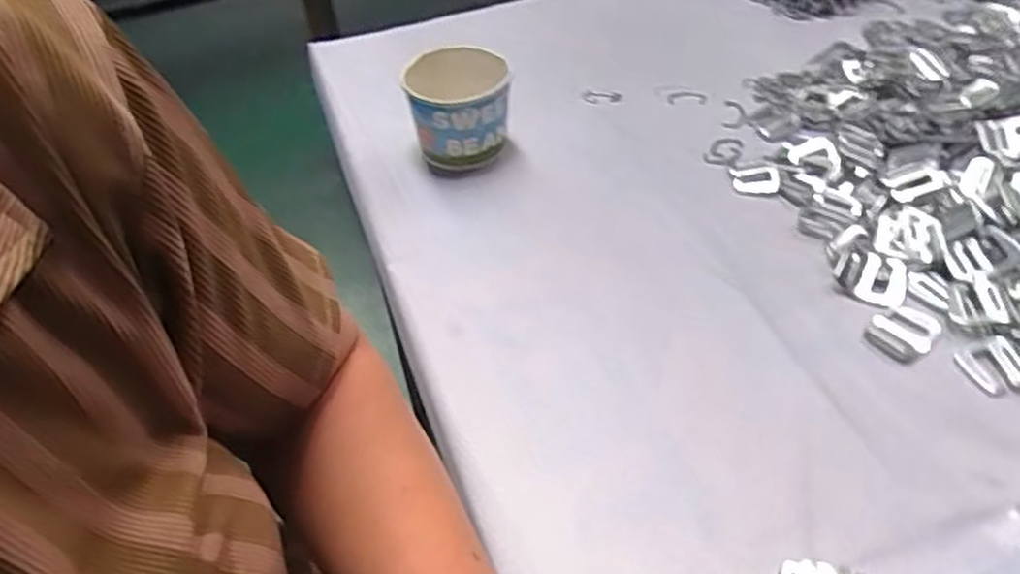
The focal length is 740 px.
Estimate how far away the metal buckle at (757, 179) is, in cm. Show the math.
Endpoints: (731, 183), (780, 179)
Physical size ≈ 4.1 cm
Size in pixels = √((780 − 731)² + (183 − 179)²) = 49 px
Depth = focal length × physical size ÷ size in pixels = 740 × 4.1 ÷ 49 = 61.9 cm
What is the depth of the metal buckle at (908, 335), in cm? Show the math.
Endpoints: (873, 315), (930, 351)
Physical size ≈ 4.6 cm
Size in pixels = √((930 − 873)² + (351 − 315)²) = 67 px
Depth = focal length × physical size ÷ size in pixels = 740 × 4.6 ÷ 67 = 50.8 cm
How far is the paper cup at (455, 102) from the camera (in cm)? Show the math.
Endpoints: (457, 45), (457, 173)
Physical size ≈ 11.4 cm
Size in pixels = 173 − 45 = 128 px
Depth = focal length × physical size ÷ size in pixels = 740 × 11.4 ÷ 128 = 65.9 cm
